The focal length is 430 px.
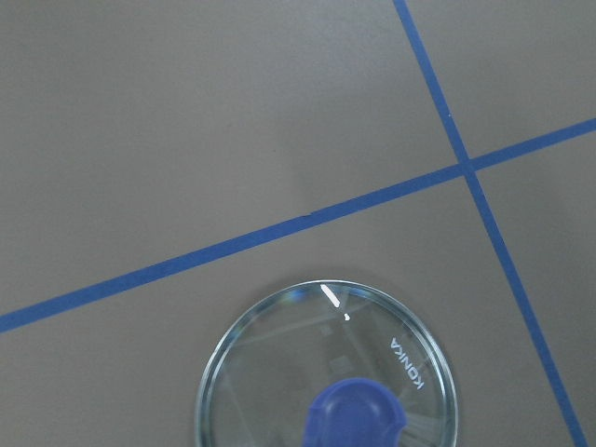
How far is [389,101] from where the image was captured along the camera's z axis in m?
0.333

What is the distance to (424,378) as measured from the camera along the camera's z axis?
302 mm

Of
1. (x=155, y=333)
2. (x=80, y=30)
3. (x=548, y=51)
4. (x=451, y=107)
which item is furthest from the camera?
(x=548, y=51)

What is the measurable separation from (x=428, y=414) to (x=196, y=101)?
272mm

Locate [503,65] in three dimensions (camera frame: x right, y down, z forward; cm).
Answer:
(17.0, -13.3, 35.8)

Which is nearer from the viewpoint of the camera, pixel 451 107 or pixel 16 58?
pixel 16 58

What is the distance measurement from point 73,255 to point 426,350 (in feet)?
0.804

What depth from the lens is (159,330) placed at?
0.277m

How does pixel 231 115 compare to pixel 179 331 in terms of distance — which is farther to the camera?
pixel 231 115

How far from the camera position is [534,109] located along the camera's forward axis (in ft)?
1.170

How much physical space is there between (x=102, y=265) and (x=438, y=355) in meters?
0.235

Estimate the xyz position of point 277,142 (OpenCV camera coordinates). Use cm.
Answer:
(-1.4, -6.0, 31.1)

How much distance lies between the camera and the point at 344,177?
12.44 inches

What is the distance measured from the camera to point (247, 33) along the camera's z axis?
32.0 centimetres

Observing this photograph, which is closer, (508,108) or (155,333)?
(155,333)

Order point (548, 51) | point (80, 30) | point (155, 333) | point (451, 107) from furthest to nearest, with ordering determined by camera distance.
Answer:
1. point (548, 51)
2. point (451, 107)
3. point (80, 30)
4. point (155, 333)

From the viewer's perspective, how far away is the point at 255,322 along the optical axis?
11.34 inches

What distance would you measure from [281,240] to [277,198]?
0.030 meters

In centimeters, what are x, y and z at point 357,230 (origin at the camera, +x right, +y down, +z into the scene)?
(4.3, 0.4, 31.1)

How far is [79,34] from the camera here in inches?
11.70

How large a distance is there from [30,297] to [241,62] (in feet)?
0.692

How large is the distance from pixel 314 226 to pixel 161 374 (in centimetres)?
13.9

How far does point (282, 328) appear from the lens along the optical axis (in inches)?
11.45
